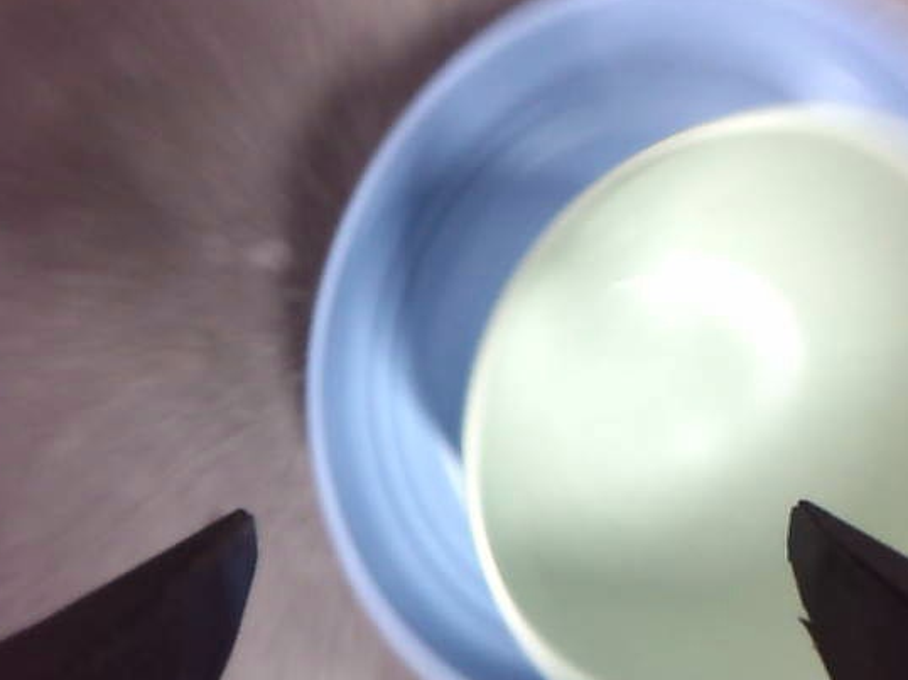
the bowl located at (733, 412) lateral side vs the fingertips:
Right.
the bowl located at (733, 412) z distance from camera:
22.5 cm.
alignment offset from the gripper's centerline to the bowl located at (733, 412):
6.0 cm right, 2.7 cm down.
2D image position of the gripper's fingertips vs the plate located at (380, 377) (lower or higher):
Lower.
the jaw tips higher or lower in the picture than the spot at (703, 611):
Higher.
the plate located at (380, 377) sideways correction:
3.8 cm left.
